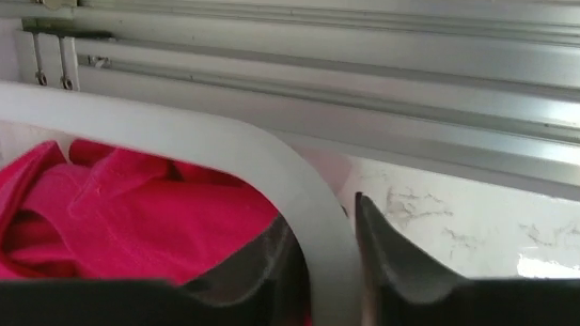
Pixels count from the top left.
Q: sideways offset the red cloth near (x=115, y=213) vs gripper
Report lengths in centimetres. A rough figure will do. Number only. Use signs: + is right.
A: -8
